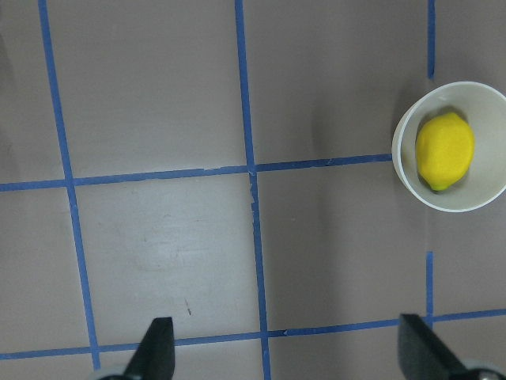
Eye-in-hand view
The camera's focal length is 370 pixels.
Tell me the distance from the viewpoint to the bowl. Give it in cm.
Answer:
49.5
From end to end, how long is the lemon (cm)?
Answer:
9.3
